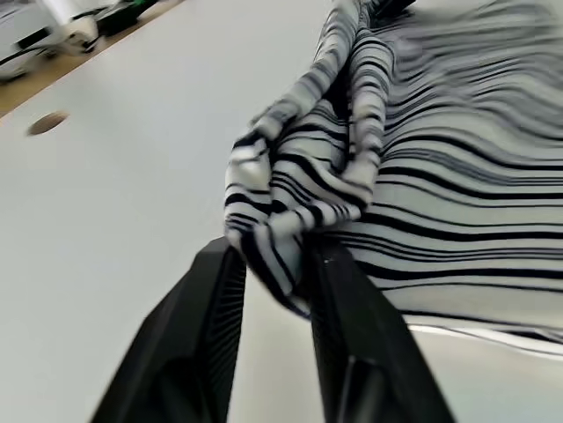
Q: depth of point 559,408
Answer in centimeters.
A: 7.9 centimeters
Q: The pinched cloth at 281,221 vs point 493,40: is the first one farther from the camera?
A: no
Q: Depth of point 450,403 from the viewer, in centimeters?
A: 8.4 centimeters
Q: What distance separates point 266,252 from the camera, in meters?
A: 0.075 meters
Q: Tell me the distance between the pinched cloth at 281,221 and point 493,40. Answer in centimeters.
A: 21.7 centimeters
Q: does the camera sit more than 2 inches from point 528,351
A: yes
